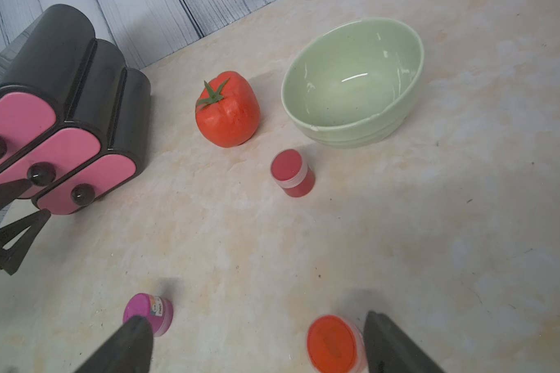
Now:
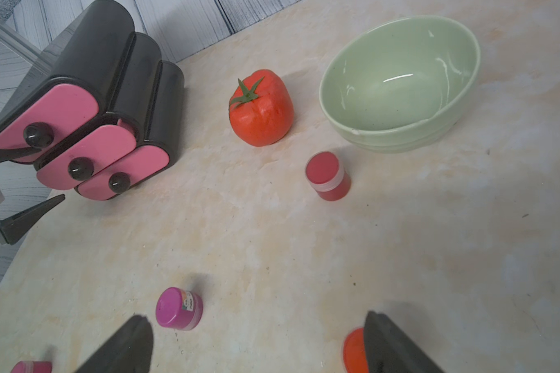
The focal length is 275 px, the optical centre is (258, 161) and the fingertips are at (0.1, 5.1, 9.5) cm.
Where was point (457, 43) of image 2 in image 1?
[404, 44]
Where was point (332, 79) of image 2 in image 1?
[293, 79]
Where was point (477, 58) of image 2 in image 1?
[422, 57]
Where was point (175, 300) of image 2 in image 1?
[143, 306]
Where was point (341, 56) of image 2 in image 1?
[300, 57]
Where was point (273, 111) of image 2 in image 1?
[239, 111]
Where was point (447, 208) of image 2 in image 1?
[402, 198]
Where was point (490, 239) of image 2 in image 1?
[440, 224]
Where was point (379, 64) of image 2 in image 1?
[337, 65]
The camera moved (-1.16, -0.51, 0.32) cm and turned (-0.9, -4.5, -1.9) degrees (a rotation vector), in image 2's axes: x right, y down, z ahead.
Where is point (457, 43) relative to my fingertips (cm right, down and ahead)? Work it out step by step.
Match in image 1: (404, 44)
Lens distortion: small
Corrected for the turn = (404, 44) rotated by (0.9, 4.5, 1.9) degrees = (438, 39)
Shift in x = 438 - 457 = -19 px
Pixels from centre = 438 - 258 = 180 px
Depth = (focal length · move right - pixels from centre · move ahead) / shift = (275 · (-1.16) - 180 · 0.32) / (-19) = (-319 - 57.6) / (-19) = -376.6 / (-19) = 19.8 cm
Right of the camera ≈ 14.3 cm
Down from the camera ≈ -7.9 cm
From the fingertips = (right, down, depth) - fingertips = (14.3, -7.9, 19.8) - (0.1, 5.1, 9.5) = (14.2, -13.0, 10.3) cm
Between the fingers? no
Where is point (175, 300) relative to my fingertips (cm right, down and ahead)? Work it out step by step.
Match in image 1: (143, 306)
Lens distortion: small
Corrected for the turn = (143, 306) rotated by (0.9, 4.5, 1.9) degrees = (164, 293)
Shift in x = 164 - 175 = -11 px
Pixels from centre = 164 - 258 = -94 px
Depth = (focal length · move right - pixels from centre · move ahead) / shift = (275 · (-1.16) - (-94) · 0.32) / (-11) = (-319 - (-30.08)) / (-11) = -288.92 / (-11) = 26.3 cm
Right of the camera ≈ -8.0 cm
Down from the camera ≈ 12.4 cm
From the fingertips = (right, down, depth) - fingertips = (-8.0, 12.4, 26.3) - (0.1, 5.1, 9.5) = (-8.1, 7.3, 16.8) cm
Between the fingers? no
